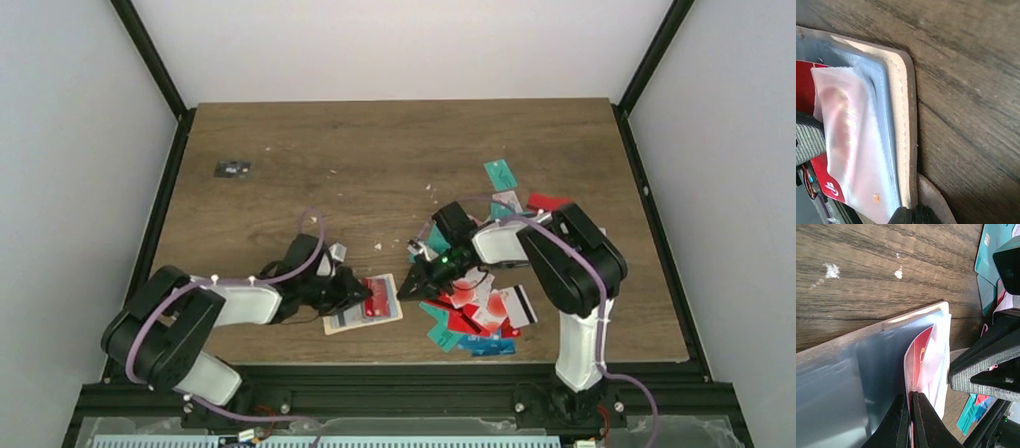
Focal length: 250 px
Q: Along the gripper's pointing direction, how far is the fingertip plane from the red card located at (796, 80) in cm?
A: 3.7 cm
Q: Find the gripper displacement, left-right and up-down in the camera view, that aligns it with the red card located at (796, 80). In cm, please.
A: left: 5.3 cm, then up: 4.5 cm
